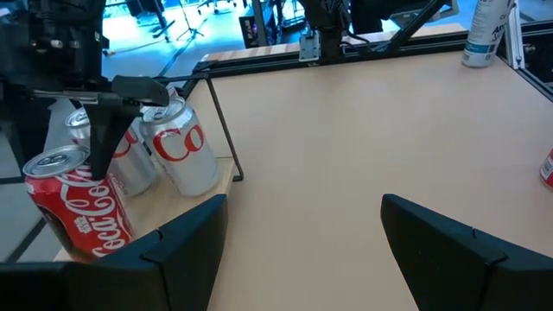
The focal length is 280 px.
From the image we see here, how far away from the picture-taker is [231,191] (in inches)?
17.50

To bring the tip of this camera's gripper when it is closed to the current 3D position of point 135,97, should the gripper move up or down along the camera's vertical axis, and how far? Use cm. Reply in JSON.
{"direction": "up", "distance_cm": 7.5}

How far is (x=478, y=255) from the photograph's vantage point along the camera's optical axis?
0.202 feet

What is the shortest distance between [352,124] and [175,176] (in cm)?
33.0

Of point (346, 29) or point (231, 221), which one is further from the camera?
point (346, 29)

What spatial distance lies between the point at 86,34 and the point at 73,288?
0.274 meters

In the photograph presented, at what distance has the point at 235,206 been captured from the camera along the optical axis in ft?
1.376

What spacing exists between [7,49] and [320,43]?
596 mm

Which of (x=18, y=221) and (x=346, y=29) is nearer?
(x=346, y=29)

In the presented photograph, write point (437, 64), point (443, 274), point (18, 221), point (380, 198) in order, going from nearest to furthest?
point (443, 274)
point (380, 198)
point (437, 64)
point (18, 221)

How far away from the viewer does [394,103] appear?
1.802ft

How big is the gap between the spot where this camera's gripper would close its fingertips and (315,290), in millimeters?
234

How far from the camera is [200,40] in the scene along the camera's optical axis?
3.470 m

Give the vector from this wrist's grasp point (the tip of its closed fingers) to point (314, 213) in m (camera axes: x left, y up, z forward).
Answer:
(-0.039, -0.058, 0.278)

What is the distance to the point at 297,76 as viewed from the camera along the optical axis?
0.703 meters

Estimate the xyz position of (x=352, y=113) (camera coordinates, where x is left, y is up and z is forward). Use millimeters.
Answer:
(-145, 87, 548)

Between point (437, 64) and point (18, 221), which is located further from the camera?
point (18, 221)

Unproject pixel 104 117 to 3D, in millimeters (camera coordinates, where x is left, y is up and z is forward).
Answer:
(163, 37, 257)

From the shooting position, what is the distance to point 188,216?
0.084m

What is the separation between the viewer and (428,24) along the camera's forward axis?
2.593 feet

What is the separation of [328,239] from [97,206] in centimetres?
26.5

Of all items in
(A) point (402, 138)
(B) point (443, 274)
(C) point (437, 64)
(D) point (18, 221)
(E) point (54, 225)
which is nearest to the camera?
(B) point (443, 274)

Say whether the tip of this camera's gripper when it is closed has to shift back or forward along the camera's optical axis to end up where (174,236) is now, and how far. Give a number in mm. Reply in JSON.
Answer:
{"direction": "back", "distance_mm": 39}

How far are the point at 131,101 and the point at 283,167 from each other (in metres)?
0.259

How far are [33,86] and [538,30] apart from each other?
917mm

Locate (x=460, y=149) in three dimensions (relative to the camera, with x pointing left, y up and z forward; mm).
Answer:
(-284, 14, 432)

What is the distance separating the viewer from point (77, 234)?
28.8 cm
